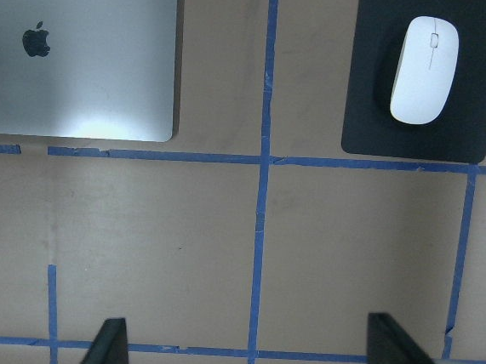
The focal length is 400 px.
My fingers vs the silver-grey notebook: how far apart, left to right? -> Left 18.3 cm.
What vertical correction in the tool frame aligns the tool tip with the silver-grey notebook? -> Up 15.6 cm.
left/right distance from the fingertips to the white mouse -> Right 20.5 cm.
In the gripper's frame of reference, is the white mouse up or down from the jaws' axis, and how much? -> Up 14.7 cm.
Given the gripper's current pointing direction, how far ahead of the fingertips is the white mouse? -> 27.0 cm.
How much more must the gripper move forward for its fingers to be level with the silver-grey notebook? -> 29.4 cm.
